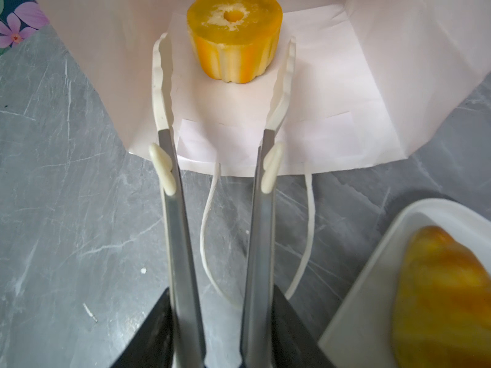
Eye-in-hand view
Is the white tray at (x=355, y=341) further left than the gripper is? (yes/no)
No
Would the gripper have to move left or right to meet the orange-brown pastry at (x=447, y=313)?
My answer: right.
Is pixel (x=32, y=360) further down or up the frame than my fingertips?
Pixel (x=32, y=360) is further down in the frame.
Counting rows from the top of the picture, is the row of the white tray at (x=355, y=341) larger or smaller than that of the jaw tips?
The row number is larger for the white tray at (x=355, y=341).
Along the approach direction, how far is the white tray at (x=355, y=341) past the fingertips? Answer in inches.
Roughly 0.7 in ahead of the tips.
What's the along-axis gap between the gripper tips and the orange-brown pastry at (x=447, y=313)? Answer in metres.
Close to 0.007 m.
